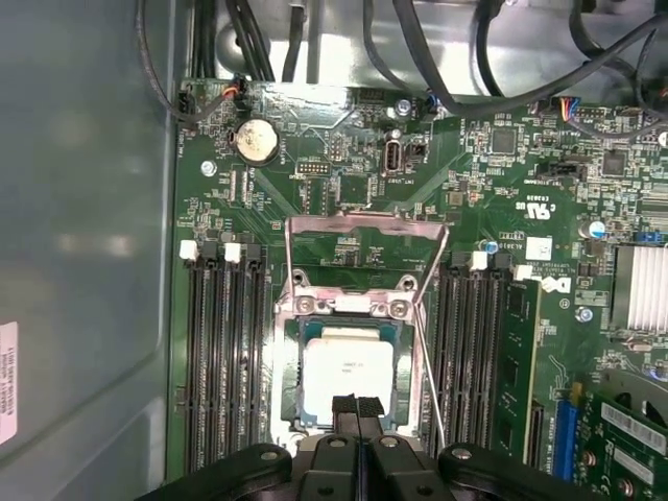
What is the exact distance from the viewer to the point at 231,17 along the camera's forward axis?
0.694 feet

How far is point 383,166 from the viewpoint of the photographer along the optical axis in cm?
20.6

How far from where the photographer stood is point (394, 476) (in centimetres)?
9.2

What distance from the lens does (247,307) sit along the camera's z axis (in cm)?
20.7

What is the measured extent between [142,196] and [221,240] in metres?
0.044

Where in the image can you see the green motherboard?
[344, 188]

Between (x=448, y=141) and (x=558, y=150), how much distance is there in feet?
0.189

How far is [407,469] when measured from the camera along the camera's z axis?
0.317ft

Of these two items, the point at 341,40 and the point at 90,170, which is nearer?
the point at 90,170

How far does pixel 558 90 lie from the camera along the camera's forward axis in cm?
19.7

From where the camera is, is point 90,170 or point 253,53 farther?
point 253,53

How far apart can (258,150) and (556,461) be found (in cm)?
22.1

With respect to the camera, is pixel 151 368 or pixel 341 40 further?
pixel 341 40

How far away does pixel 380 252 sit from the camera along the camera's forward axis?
21.0cm

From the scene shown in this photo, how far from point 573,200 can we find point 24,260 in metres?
0.231

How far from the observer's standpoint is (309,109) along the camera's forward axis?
0.672 ft

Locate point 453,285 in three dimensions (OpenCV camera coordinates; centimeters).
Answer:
(6.0, 1.5, 20.7)

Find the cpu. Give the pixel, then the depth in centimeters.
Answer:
(349, 365), 20.4 centimeters

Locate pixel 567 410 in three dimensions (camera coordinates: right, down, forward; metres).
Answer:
(0.119, 0.079, 0.208)

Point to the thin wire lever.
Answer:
(428, 372)
